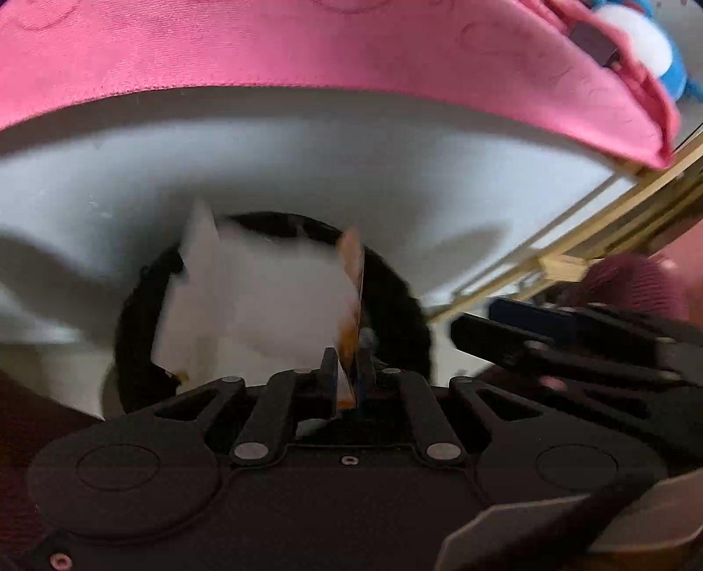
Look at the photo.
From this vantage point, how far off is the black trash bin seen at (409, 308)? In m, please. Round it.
It's 0.34 m away.

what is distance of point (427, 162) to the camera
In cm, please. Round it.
Depth: 31 cm.

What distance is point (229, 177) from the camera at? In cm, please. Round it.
27 cm, roughly.

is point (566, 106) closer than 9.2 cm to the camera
nope

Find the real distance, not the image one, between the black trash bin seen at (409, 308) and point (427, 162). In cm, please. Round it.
I get 15 cm.

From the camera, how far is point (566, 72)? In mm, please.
The camera is 163 mm from point (566, 72).

